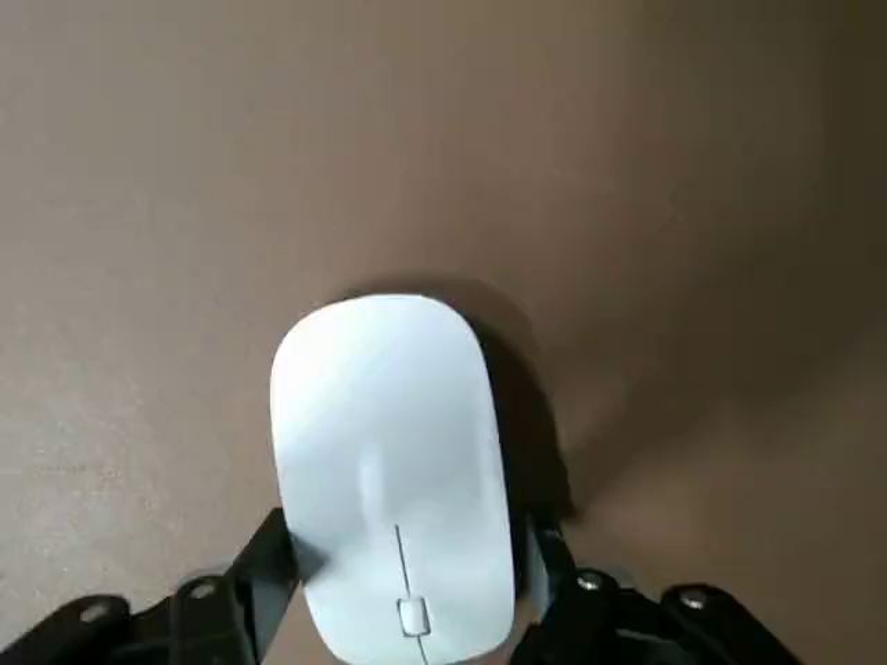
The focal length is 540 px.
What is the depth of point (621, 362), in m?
0.153
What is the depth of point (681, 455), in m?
0.158
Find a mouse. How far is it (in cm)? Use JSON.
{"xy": [385, 432], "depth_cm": 13.5}
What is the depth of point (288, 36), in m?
0.136
